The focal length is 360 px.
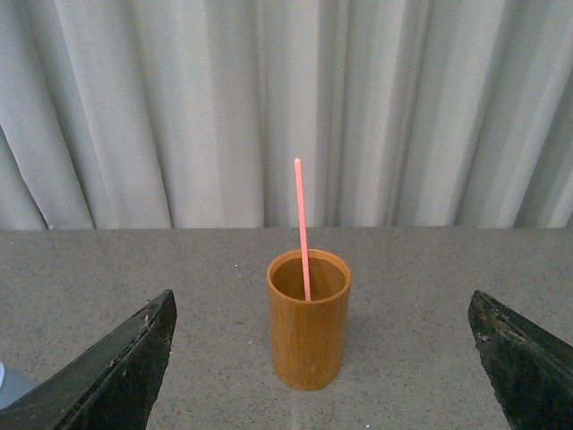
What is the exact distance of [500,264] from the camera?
57.8cm

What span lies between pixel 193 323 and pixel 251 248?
0.598ft

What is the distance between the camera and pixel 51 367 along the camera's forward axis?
409 millimetres

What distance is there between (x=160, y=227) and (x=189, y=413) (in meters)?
0.387

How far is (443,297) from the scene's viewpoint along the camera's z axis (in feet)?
1.668

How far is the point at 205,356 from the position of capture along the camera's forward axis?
42.2cm

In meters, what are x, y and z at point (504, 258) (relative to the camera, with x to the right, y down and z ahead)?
(0.364, 0.065, 0.592)

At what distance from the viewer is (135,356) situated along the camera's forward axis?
7.7cm

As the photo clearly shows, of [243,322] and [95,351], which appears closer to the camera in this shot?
[95,351]

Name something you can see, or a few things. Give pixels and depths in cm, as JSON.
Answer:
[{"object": "plain white pleated curtain", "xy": [180, 107], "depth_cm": 56.4}, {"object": "bare grey speckled table", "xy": [135, 260], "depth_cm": 58.4}]

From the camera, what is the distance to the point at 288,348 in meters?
0.358

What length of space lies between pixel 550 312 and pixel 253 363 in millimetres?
410

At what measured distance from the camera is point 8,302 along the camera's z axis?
1.647ft

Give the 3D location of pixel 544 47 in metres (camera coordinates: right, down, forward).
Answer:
(0.384, -0.256, 0.526)

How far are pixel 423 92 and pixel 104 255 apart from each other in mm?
601

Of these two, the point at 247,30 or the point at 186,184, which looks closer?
the point at 247,30

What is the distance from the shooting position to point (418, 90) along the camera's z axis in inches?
23.38

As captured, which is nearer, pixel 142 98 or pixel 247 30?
pixel 247 30
